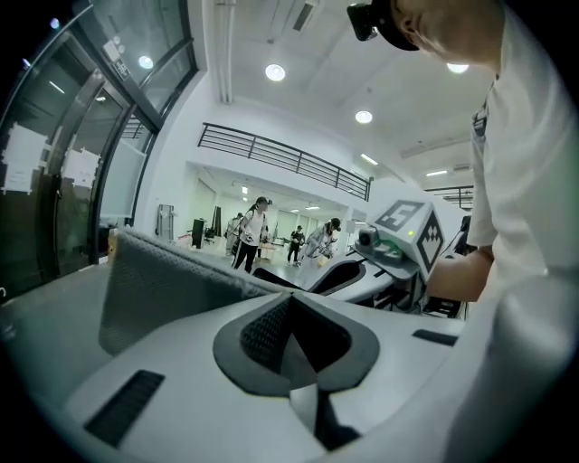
[INFO] the surface at (343, 247) / the surface at (275, 187) distance: 3.14 metres.
[INFO] depth of the surface at (190, 145): 2.89 metres.
[INFO] 3D dist the surface at (222, 257) to the surface at (177, 179): 2.48 metres.
